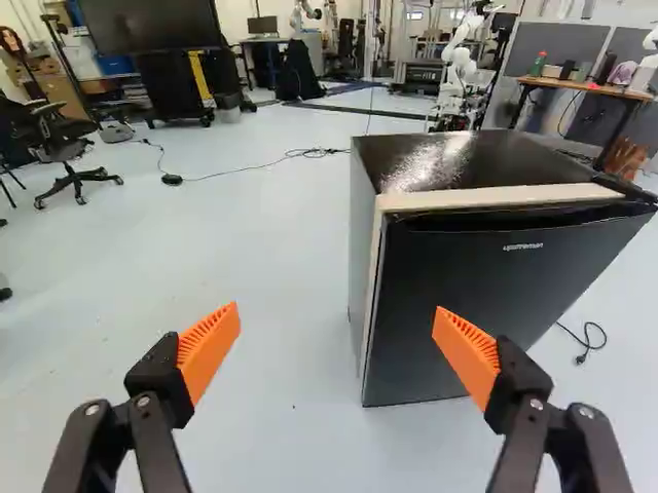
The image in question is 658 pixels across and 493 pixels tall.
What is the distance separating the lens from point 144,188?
2112 mm

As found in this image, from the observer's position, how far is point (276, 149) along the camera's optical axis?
2.816 meters

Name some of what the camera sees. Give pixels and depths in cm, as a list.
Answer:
- cream strip [494,198]: 40.1 cm
- flat black door [535,278]: 47.0 cm

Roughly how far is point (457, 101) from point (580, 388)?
248.5cm

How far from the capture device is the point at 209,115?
3.528 meters

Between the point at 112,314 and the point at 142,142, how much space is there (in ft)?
9.832

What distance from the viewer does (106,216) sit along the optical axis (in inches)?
70.11

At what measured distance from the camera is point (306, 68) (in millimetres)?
4519

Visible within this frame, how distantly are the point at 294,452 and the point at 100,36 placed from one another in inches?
165.48

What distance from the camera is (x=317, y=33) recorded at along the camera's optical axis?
5.299 metres

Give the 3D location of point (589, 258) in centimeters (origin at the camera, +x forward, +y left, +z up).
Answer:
(44.7, -46.2, -0.2)

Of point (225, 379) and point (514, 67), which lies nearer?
point (225, 379)

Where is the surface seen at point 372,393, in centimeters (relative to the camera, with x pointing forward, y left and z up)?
(78.1, -10.5, -43.7)

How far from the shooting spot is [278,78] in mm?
4694

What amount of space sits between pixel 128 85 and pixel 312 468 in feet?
18.003

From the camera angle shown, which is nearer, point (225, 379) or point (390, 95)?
point (225, 379)

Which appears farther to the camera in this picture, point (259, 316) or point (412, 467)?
point (259, 316)

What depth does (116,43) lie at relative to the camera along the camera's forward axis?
251.7cm
